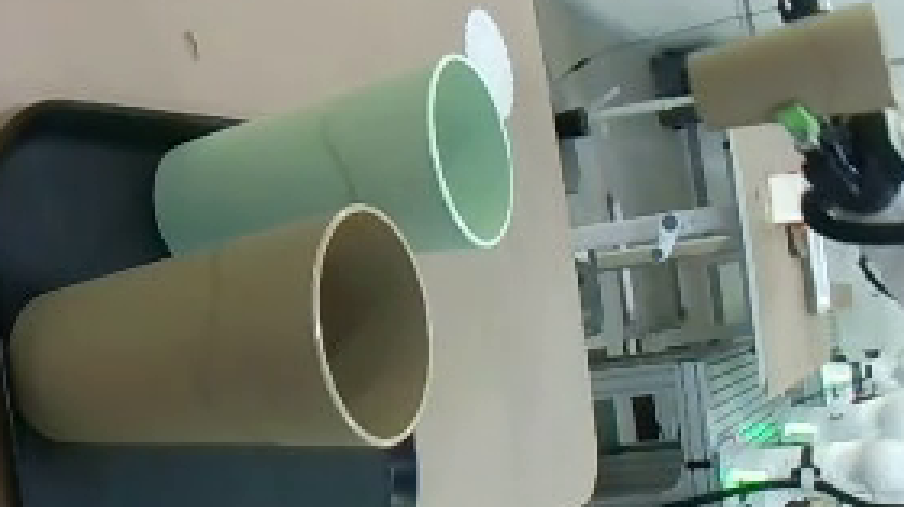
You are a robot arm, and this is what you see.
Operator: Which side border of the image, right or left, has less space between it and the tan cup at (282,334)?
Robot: left
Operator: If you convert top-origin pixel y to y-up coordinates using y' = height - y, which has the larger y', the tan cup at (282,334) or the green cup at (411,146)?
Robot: the green cup
